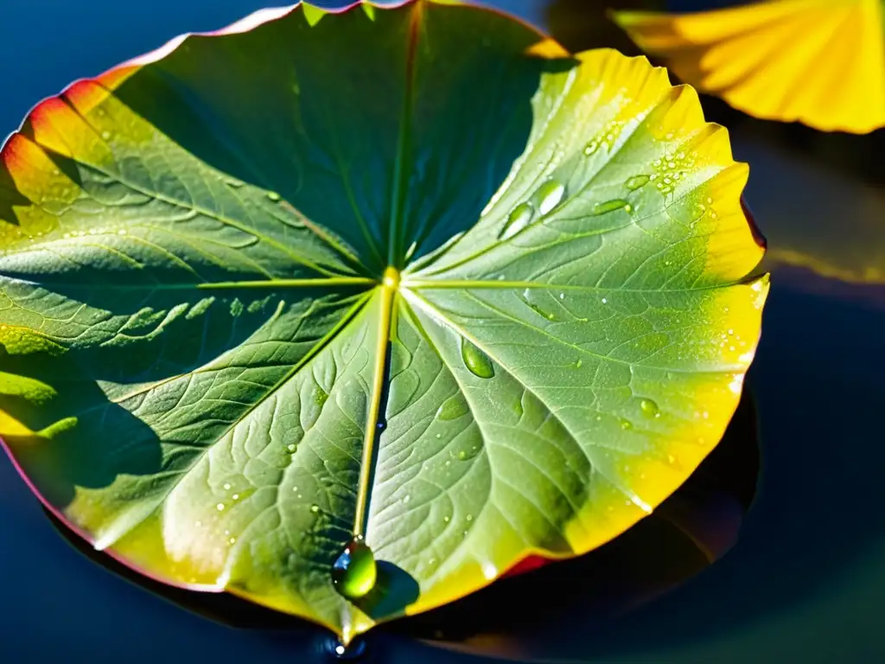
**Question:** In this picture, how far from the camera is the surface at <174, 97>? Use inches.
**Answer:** 12.4 inches.

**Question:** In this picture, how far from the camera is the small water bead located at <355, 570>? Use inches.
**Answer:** 10.2 inches.

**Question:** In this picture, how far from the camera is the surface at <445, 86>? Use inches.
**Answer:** 13.1 inches.

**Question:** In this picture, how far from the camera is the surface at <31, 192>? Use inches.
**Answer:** 11.9 inches.

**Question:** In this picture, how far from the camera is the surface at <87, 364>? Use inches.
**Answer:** 11.2 inches.

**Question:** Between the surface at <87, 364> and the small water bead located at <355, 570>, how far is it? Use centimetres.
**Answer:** It comes to 7.9 centimetres.

